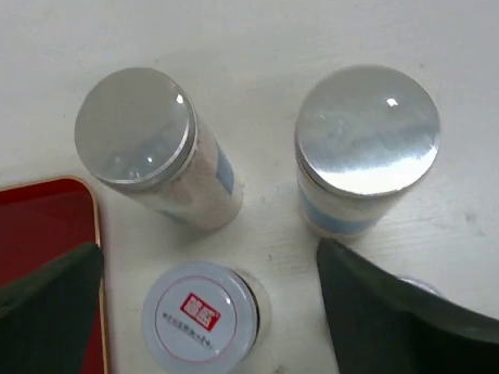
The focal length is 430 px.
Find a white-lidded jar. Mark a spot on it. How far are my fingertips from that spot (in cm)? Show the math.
Where the fingertips would meet: at (208, 251), depth ~ 14.9 cm
White-lidded jar: at (207, 311), depth ~ 22.4 cm
Ahead = object depth - fingertip depth = 22.4 - 14.9 = 7.5 cm
Right of the fingertips ~ -0.3 cm
Down from the fingertips ~ 4.1 cm
Distance = sqrt(ahead**2 + right**2 + down**2) = sqrt(7.5**2 + (-0.3)**2 + 4.1**2) = 8.6 cm
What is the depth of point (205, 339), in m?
0.221
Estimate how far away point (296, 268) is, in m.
0.312
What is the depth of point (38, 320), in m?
0.100
